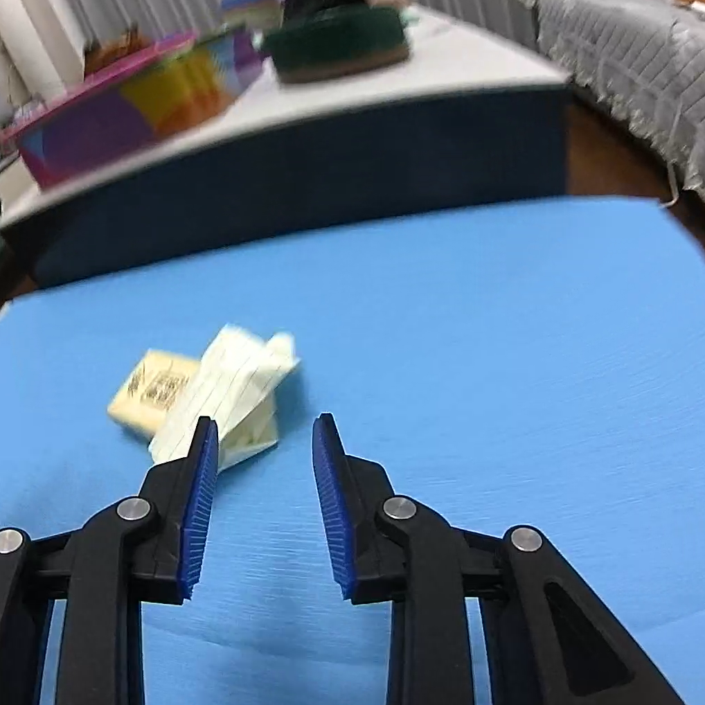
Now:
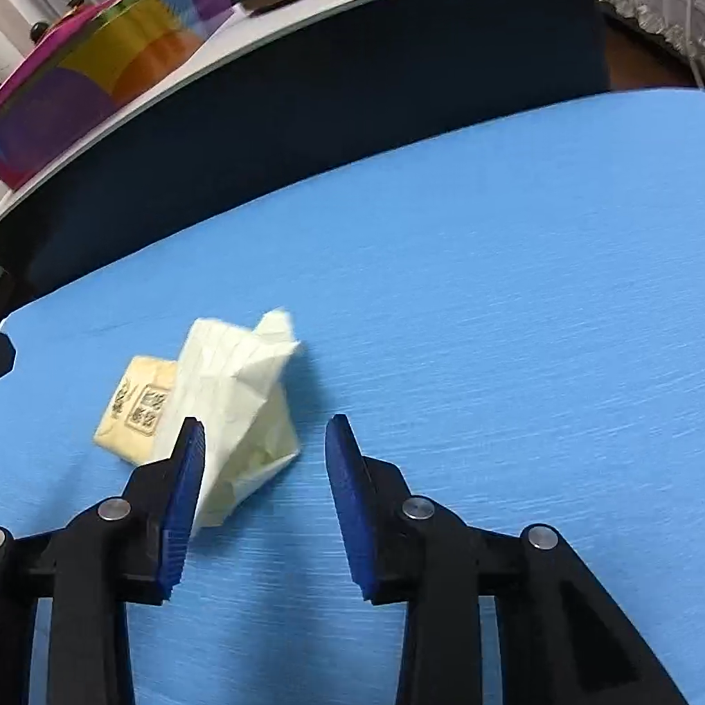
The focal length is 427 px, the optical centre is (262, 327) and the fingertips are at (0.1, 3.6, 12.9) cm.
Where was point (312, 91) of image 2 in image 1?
[323, 166]
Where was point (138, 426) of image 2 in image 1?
[151, 402]
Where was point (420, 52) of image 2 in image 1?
[417, 148]
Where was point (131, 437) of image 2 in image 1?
[144, 410]
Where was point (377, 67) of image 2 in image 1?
[379, 155]
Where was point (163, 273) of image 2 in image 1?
[175, 289]
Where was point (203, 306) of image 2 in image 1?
[212, 320]
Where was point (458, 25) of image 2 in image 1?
[452, 131]
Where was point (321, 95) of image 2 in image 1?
[330, 170]
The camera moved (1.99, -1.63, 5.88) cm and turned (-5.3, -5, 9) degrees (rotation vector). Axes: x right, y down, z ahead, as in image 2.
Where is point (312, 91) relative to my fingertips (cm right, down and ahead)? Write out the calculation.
Same point in image 1: (323, 166)
Lens distortion: too large to triangulate
Estimated depth: about 23.2 cm
Right of the camera: about 3.1 cm
Down from the camera: about -14.5 cm
Offset = (right, down, depth) - fingertips = (3.1, -14.5, 23.2) - (0.1, 3.6, 12.9) = (3.0, -18.1, 10.3) cm
Is that point where the fingertips would close? no
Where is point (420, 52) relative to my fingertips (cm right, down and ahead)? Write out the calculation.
Same point in image 1: (417, 148)
Lens distortion: too large to triangulate
Estimated depth: about 19.7 cm
Right of the camera: about 9.2 cm
Down from the camera: about -15.9 cm
Offset = (right, down, depth) - fingertips = (9.2, -15.9, 19.7) - (0.1, 3.6, 12.9) = (9.1, -19.5, 6.8) cm
Is that point where the fingertips would close? no
